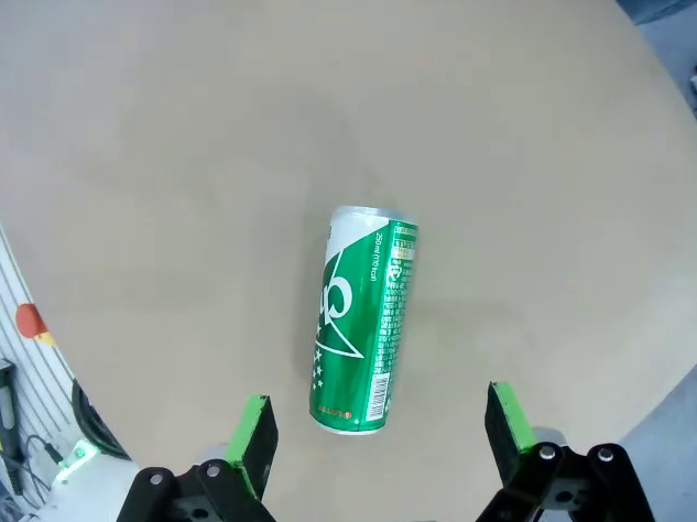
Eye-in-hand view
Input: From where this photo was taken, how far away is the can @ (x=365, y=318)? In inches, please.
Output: 8.7
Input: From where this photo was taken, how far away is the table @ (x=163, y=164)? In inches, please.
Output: 10.9
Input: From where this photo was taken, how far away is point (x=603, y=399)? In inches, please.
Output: 10.1
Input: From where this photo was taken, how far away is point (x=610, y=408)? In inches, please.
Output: 10.1
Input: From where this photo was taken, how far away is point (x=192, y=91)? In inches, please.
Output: 10.8
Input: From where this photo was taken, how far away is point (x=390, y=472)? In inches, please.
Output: 10.6
